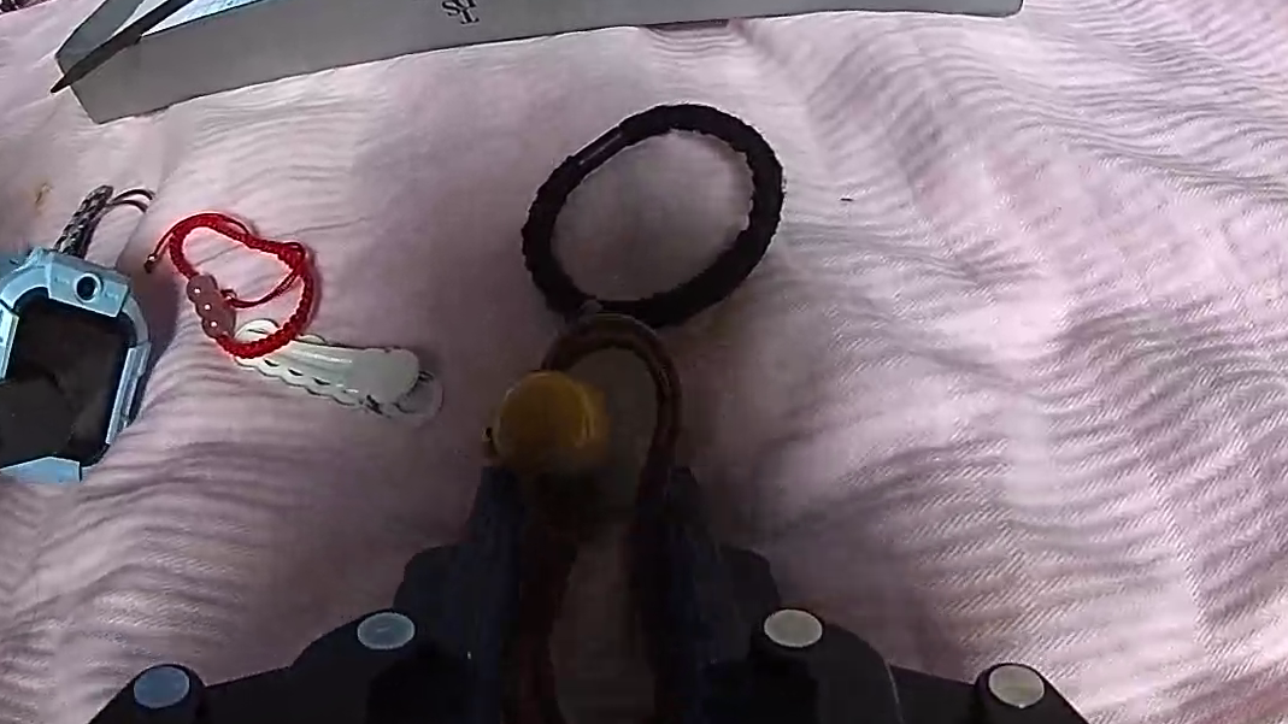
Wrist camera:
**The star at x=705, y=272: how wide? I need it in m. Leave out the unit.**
No star in this image

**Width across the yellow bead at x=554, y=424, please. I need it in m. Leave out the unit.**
0.017

